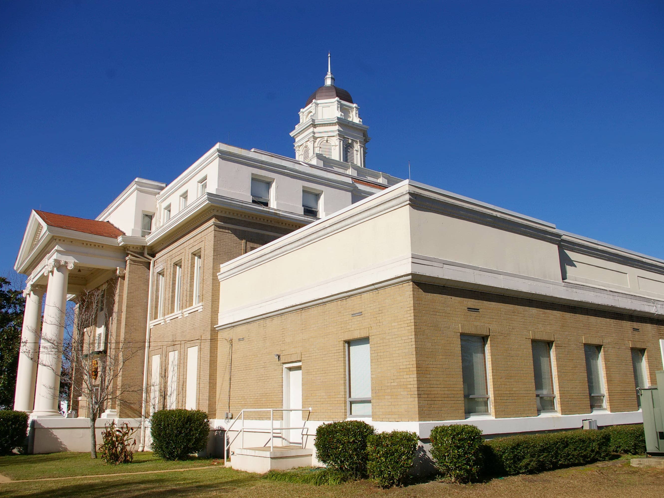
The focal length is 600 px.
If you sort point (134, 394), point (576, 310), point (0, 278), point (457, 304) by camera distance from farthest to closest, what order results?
point (0, 278), point (134, 394), point (576, 310), point (457, 304)

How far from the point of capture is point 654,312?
2076 centimetres

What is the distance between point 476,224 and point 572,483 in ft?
22.5

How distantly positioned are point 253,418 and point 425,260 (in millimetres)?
8666

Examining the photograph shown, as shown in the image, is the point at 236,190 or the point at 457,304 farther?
the point at 236,190

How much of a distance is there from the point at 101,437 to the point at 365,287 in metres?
16.6

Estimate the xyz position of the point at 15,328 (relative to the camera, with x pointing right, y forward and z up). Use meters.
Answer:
(-22.59, 42.72, -5.65)

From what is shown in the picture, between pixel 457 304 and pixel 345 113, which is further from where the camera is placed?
pixel 345 113

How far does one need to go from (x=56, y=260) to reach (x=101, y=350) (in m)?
4.80

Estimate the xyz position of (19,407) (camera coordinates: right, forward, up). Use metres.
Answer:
(-15.29, 29.31, -7.75)

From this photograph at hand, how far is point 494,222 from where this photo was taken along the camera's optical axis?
1661 centimetres

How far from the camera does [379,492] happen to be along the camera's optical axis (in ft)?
38.7

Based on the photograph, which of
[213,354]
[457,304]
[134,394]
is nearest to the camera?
[457,304]

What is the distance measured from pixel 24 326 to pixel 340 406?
74.1 ft

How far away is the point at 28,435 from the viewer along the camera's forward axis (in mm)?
25716

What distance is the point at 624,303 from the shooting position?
64.4 ft

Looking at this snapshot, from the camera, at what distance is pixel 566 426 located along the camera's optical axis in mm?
16354

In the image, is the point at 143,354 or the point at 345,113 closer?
the point at 143,354

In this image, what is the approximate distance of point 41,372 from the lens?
1060 inches

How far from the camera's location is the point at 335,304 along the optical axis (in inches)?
647

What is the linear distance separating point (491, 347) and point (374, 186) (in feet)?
60.6

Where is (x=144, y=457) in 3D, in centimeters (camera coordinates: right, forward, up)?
(-675, 2159, -751)

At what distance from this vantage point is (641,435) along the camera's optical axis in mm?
15727
